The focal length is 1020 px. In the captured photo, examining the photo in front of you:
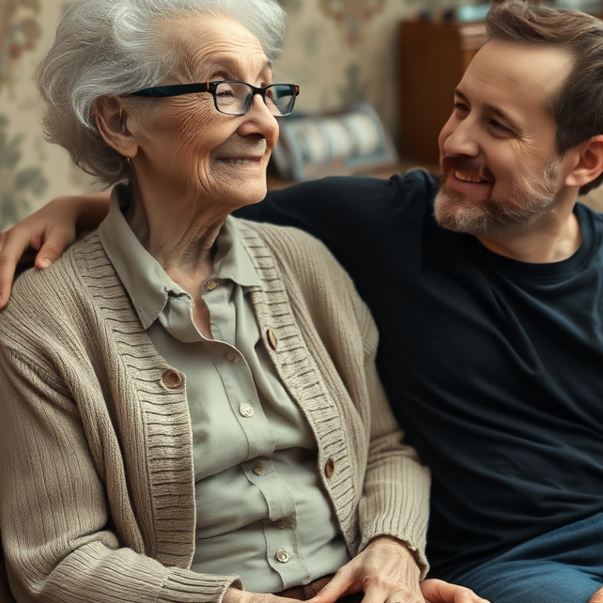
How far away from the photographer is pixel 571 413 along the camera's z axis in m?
1.53

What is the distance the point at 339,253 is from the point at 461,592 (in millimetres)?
567

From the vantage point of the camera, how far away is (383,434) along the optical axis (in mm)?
1542

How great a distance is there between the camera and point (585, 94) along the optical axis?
1516 millimetres

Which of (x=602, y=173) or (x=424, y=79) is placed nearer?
(x=602, y=173)

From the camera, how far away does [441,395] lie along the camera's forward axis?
1520 millimetres

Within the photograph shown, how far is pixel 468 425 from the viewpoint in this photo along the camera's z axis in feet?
4.96

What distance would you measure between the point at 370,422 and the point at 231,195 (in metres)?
0.41

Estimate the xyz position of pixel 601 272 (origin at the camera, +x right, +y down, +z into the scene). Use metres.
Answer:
(0.47, -0.04, 1.59)

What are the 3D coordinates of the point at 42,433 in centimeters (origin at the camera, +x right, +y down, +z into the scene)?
(-31, 16, 124)

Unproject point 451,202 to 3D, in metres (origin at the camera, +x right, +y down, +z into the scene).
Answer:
(0.23, -0.15, 1.54)

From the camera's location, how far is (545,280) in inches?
61.5

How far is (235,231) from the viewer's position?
1.47 metres

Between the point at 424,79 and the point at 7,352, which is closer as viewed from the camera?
the point at 7,352

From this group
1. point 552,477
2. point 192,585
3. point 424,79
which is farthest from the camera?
point 424,79

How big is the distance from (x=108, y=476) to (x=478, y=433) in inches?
21.9

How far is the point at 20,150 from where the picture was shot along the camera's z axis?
10.9ft

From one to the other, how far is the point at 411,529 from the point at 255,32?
0.73 m

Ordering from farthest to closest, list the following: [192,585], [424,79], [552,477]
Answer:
[424,79] > [552,477] > [192,585]

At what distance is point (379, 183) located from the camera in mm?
1706

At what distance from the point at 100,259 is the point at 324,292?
324mm

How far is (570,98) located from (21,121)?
7.32 feet
